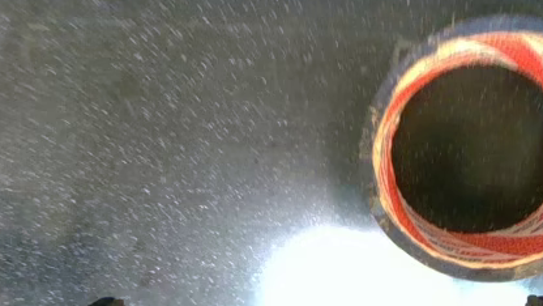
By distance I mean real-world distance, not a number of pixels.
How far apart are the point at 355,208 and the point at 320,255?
0.101 feet

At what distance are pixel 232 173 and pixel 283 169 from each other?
30mm

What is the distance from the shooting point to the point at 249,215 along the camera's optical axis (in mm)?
233

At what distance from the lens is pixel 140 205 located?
261mm

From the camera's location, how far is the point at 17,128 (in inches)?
11.76

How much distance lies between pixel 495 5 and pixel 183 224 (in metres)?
0.20

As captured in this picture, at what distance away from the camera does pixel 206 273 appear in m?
0.24

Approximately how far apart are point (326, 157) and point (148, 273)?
127 millimetres

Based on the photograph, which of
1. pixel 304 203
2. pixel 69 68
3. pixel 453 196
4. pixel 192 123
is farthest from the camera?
pixel 69 68

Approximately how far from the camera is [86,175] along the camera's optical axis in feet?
0.91

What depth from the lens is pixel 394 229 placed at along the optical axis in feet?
0.48

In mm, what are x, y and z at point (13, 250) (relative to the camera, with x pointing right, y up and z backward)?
(-166, -64, -297)

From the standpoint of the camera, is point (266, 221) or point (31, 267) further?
point (31, 267)

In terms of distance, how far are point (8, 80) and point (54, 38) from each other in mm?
45

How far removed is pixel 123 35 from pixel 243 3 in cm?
7.9

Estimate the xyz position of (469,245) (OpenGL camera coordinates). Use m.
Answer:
(0.080, -0.037, -0.163)

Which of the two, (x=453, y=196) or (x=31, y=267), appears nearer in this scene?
(x=453, y=196)

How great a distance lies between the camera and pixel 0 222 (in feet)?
0.99

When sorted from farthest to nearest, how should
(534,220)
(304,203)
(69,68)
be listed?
(69,68) → (304,203) → (534,220)

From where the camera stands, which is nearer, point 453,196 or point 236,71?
point 453,196

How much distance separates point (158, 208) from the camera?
0.26 metres

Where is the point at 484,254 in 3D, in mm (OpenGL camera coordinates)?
(80, -38, -150)

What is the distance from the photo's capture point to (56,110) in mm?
287
